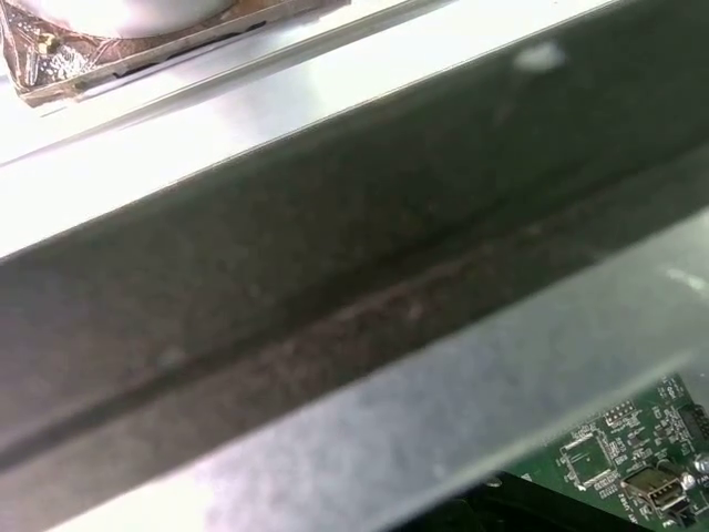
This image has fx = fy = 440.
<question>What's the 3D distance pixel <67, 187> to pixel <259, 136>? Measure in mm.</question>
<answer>approx. 90 millimeters</answer>
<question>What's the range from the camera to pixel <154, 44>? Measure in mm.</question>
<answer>approx. 198 millimeters</answer>
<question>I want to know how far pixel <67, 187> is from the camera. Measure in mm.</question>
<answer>approx. 197 millimeters</answer>
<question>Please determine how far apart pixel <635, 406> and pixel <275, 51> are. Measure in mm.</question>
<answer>approx. 224 millimeters</answer>
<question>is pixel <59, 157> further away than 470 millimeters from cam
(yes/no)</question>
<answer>no</answer>
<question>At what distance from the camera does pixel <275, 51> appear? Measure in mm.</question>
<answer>approx. 210 millimeters</answer>
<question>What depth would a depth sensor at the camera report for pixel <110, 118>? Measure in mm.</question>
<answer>approx. 201 millimeters</answer>
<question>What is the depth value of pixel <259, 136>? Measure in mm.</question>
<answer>approx. 204 millimeters</answer>
